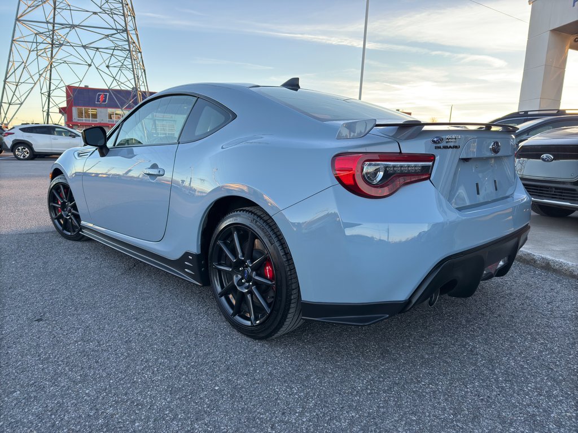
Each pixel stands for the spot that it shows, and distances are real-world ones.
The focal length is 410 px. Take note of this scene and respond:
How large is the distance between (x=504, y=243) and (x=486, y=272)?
0.19 m

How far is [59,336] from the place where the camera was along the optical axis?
2.38 m

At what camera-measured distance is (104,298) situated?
9.54ft

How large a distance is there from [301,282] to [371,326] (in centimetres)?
81

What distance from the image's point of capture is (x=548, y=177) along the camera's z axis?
4551 mm

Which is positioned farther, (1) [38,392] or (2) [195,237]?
(2) [195,237]

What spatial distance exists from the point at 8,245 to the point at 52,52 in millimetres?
37270

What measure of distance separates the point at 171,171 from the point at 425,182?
5.24ft

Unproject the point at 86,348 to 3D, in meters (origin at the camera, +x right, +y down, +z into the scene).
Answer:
(-1.13, 0.73, 2.26)

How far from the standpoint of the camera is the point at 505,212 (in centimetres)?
225

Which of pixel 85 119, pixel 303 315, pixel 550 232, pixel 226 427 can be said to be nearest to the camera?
pixel 226 427

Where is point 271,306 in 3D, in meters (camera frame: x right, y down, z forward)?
(-0.10, 0.49, 2.20)

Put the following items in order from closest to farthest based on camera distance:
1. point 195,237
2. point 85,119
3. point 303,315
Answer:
point 303,315
point 195,237
point 85,119

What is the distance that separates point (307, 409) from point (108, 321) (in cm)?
146

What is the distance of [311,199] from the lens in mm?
1879

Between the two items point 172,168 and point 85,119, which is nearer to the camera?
point 172,168

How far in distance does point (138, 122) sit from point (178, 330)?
174 centimetres

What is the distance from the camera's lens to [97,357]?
7.12ft

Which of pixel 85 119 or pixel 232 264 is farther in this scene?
pixel 85 119

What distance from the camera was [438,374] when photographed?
204 centimetres

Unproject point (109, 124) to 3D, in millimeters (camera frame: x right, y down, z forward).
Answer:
(-19945, -10208, 45188)

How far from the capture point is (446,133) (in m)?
1.98

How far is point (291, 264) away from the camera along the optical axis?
2.05 meters
